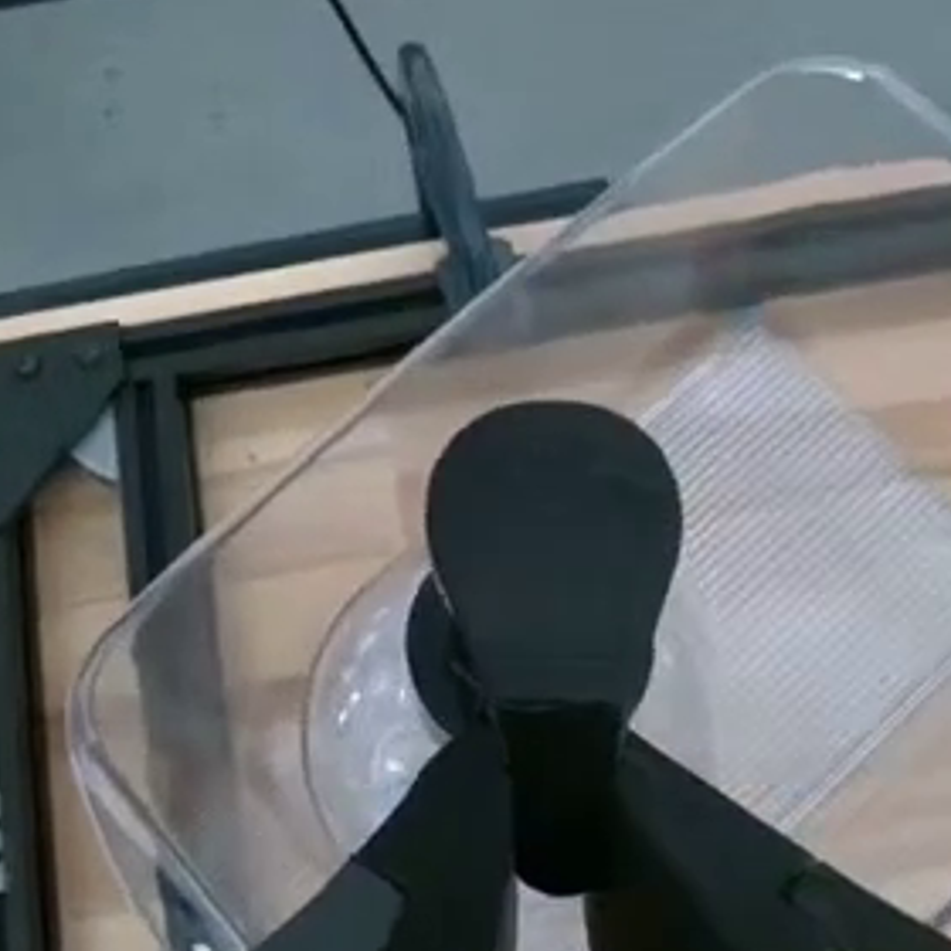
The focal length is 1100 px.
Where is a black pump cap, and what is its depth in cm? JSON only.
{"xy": [545, 551], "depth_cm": 9.3}
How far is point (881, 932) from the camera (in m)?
0.065
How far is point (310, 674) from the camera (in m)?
0.326
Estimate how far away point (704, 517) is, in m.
0.331
